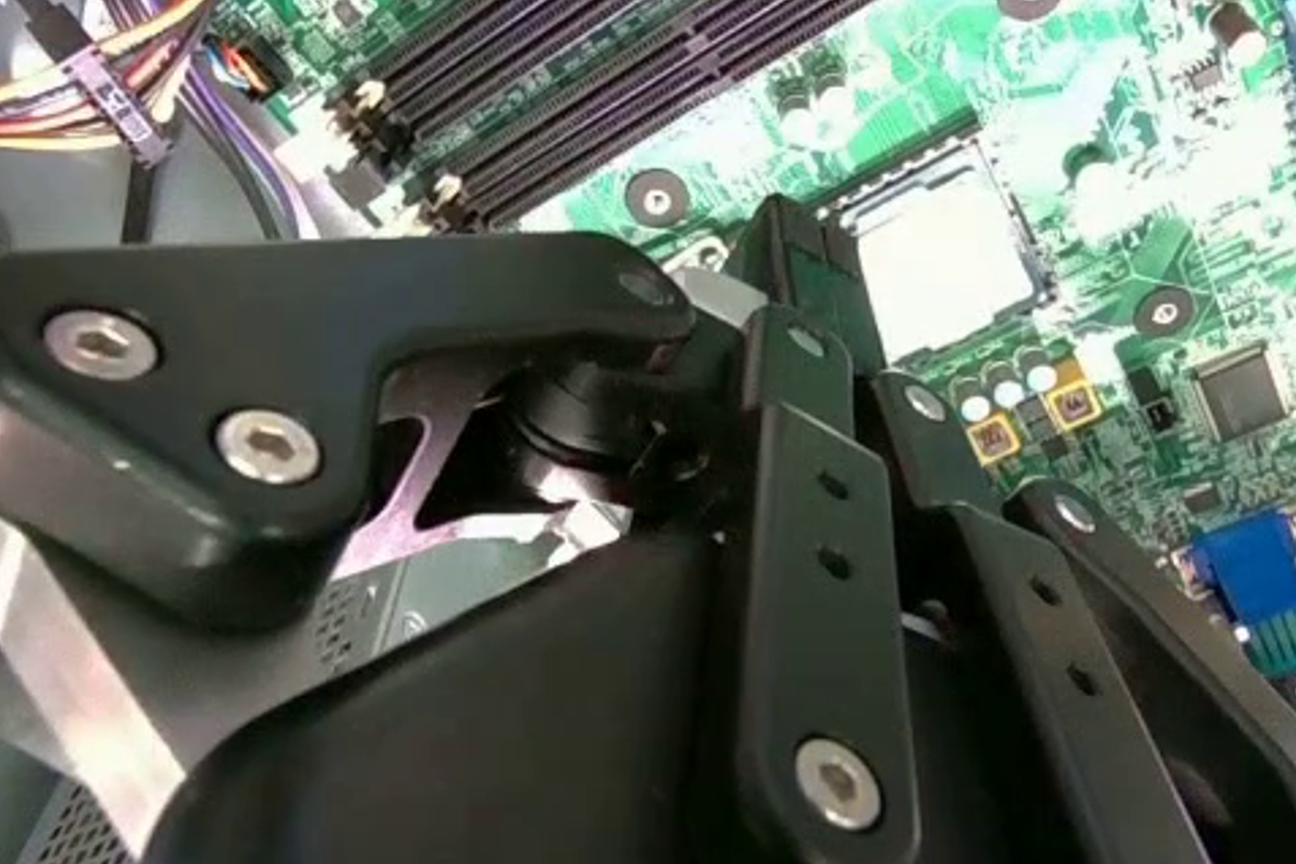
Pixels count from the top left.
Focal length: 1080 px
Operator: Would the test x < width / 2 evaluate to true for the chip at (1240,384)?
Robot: no
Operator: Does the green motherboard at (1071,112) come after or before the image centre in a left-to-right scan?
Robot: after
